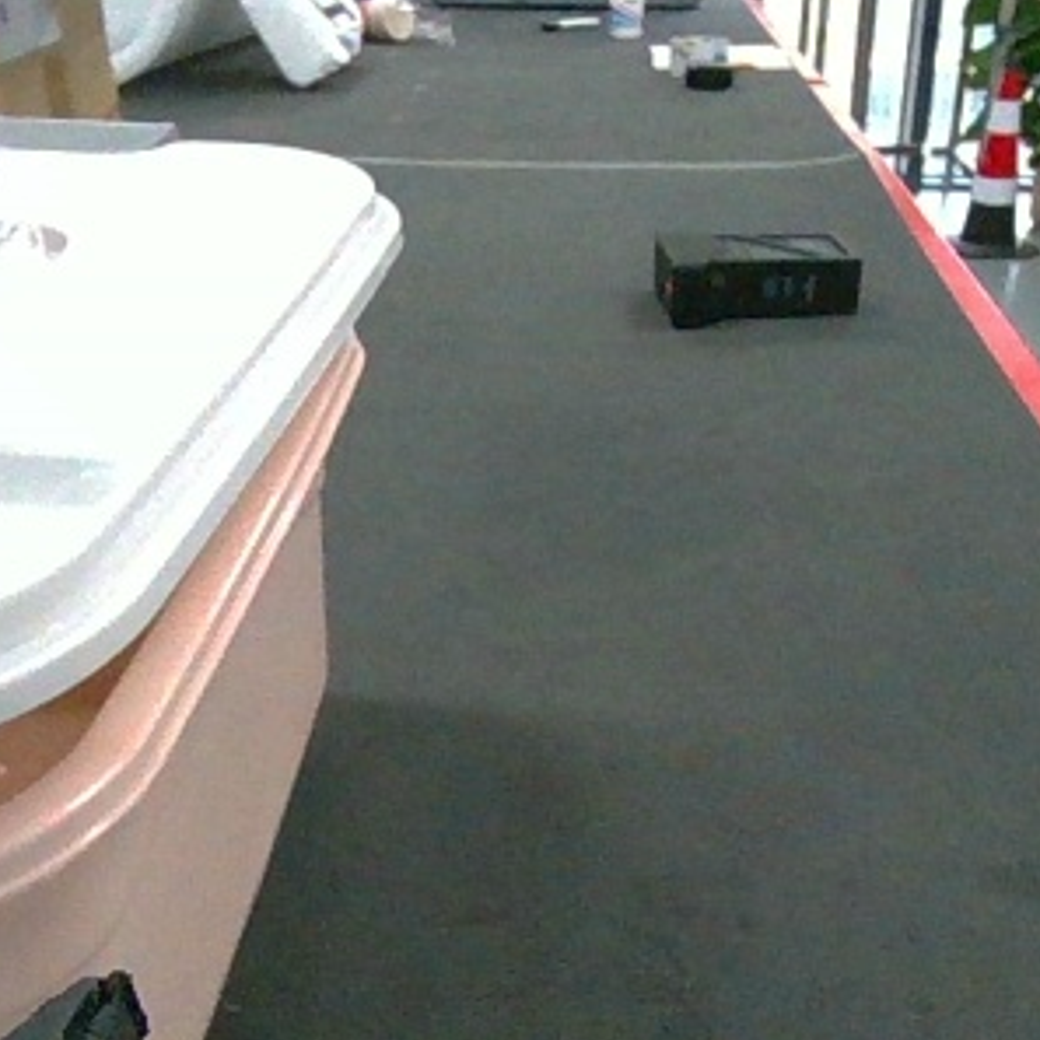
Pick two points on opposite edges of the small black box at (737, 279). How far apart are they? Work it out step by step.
Real size ≈ 14.7 cm
Edges: (656, 282), (859, 277)
Size in the image = sqrt((859 - 656)^2 + (282 - 277)^2) = 203 px
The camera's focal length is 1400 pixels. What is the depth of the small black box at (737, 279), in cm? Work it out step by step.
Distance from the camera = focal length * real size / size in the image = 1400 * 14.7 / 203 = 101.4 cm
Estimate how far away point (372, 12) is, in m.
2.333
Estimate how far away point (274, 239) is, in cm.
39.0
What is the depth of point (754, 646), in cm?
59.6
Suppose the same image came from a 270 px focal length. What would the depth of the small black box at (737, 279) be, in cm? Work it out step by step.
Distance from the camera = focal length * real size / size in the image = 270 * 14.7 / 203 = 19.6 cm
